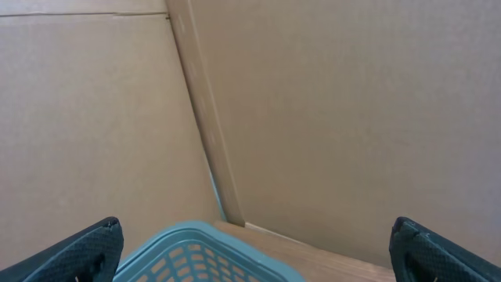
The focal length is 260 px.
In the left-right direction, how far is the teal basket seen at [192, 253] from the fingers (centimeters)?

Around 11.1 centimeters left.

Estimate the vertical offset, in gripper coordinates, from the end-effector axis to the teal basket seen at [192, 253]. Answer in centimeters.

It's 32.8 centimeters down.

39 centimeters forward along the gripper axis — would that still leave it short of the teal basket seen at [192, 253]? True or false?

False.

